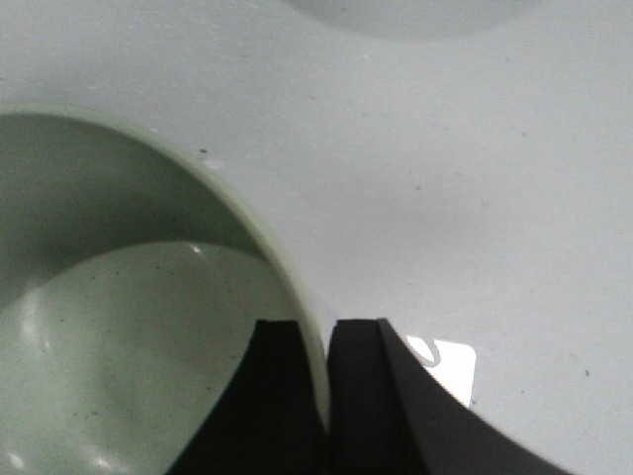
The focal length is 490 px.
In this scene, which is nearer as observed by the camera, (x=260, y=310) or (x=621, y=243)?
(x=260, y=310)

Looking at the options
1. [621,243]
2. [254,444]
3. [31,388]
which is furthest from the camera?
[621,243]

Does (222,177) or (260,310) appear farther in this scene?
(222,177)

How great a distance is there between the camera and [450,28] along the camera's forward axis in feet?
0.606

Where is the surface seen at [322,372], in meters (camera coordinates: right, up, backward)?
(0.002, -0.028, -0.092)

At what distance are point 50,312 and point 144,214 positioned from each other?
0.149 ft

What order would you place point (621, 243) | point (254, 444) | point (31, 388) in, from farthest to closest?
point (621, 243) > point (31, 388) > point (254, 444)

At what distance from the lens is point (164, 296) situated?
0.165 m

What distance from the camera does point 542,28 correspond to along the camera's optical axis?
0.184m

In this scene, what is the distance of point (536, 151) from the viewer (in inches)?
7.34

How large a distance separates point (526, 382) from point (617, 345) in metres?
0.037

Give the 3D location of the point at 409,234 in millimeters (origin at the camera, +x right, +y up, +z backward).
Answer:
(38, -3, -189)

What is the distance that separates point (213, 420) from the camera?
7.8 centimetres

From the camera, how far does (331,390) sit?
0.089m

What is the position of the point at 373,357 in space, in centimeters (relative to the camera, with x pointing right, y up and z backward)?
(1.2, -2.7, -9.8)

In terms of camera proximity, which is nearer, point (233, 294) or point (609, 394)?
point (233, 294)

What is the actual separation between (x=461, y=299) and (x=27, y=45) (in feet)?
0.639

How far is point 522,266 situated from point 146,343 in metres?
0.140

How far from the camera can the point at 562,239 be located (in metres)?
0.188

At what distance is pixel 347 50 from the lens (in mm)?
186

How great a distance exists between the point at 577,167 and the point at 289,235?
0.112m

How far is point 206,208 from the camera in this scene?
166mm

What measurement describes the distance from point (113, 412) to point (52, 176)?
0.253ft
